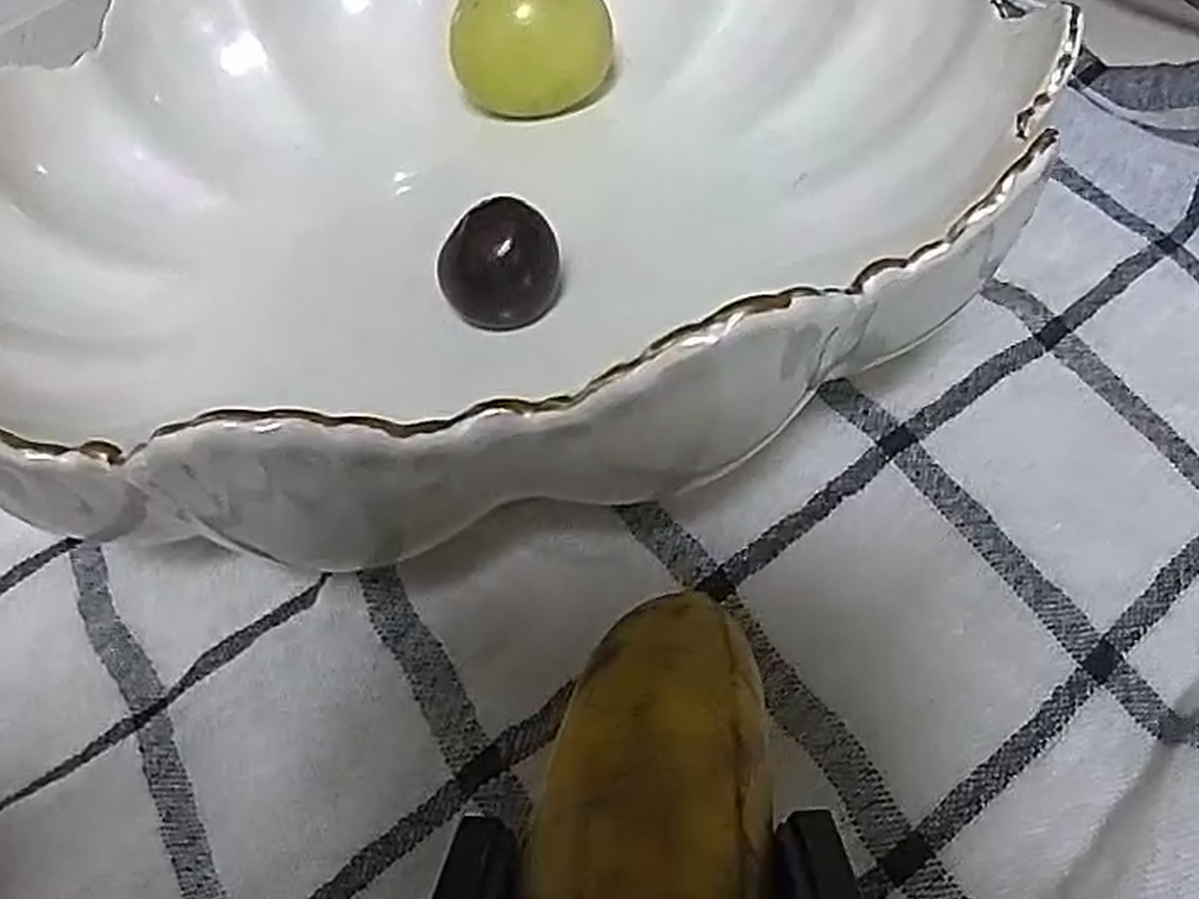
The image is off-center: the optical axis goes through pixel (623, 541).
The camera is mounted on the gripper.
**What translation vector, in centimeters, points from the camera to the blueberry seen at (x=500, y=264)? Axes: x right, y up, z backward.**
[-3.0, 6.5, -21.5]

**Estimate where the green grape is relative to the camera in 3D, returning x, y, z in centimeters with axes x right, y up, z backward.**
[-3.2, 15.1, -26.7]

